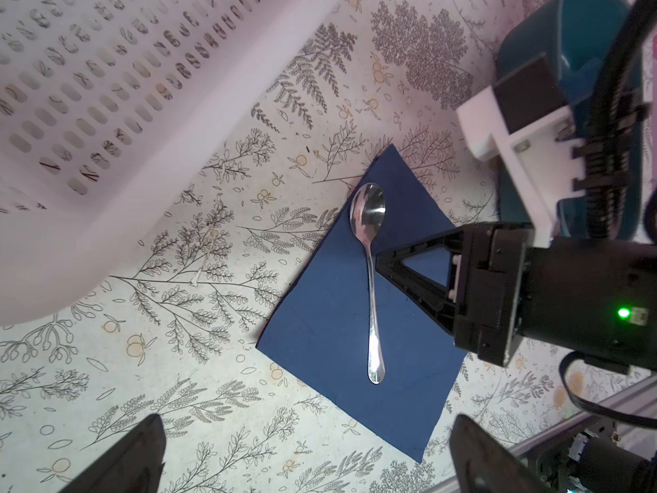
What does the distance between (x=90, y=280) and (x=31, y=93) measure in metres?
0.14

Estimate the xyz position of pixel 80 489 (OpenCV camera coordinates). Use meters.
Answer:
(-0.055, 0.050, 0.058)

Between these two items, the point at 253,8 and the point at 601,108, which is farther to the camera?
the point at 253,8

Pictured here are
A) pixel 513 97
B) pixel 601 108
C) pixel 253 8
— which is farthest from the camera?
pixel 253 8

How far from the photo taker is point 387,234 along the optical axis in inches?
10.65

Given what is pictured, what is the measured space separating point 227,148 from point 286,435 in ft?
0.70

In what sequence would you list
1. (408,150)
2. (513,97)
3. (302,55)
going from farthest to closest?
(408,150) → (302,55) → (513,97)

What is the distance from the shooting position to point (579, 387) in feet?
1.40

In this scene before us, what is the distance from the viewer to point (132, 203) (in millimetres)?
94

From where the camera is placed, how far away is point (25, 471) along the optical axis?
0.15 meters

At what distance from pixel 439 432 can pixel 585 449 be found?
0.803 ft

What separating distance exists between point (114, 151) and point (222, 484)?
22.6 cm

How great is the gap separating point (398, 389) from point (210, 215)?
8.72 inches

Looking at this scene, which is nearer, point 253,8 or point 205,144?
point 205,144

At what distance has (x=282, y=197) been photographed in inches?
8.96

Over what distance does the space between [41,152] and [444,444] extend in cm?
40.3

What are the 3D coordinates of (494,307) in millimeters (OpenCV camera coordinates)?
(84, 29, 153)

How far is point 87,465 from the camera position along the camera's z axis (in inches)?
6.46

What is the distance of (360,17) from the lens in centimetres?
26.4

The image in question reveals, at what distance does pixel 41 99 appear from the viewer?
0.16m

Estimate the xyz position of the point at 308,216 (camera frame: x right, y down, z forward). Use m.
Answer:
(-0.017, -0.022, 0.238)

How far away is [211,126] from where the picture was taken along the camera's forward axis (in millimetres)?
106

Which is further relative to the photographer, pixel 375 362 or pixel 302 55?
pixel 375 362
